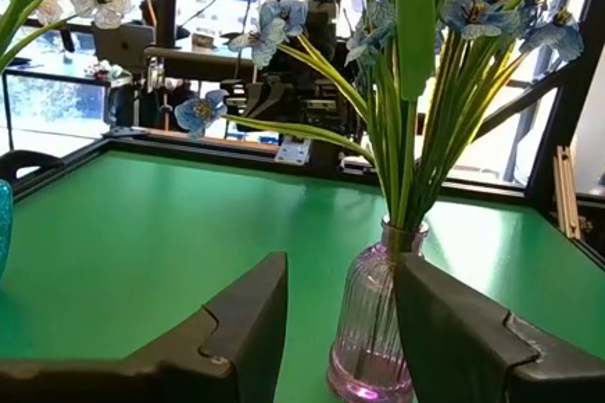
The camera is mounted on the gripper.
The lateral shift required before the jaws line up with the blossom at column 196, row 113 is 0.075 m left.
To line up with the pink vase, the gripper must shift right.
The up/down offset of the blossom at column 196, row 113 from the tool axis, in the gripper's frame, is 0.007 m up.
